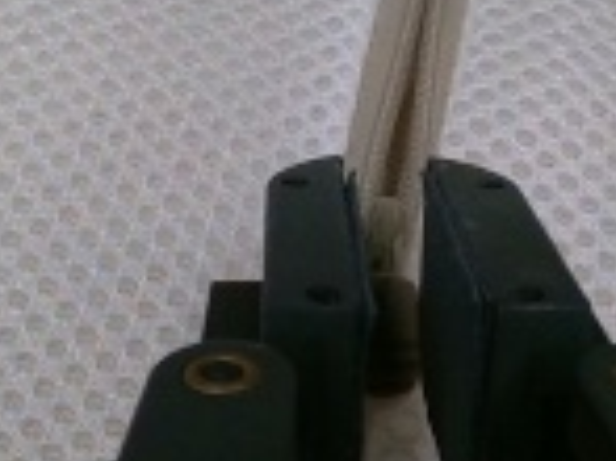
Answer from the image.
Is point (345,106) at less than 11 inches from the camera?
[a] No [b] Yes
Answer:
[b]
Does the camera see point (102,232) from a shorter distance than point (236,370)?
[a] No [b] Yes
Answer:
[a]
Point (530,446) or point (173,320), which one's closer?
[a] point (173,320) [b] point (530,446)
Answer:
[b]
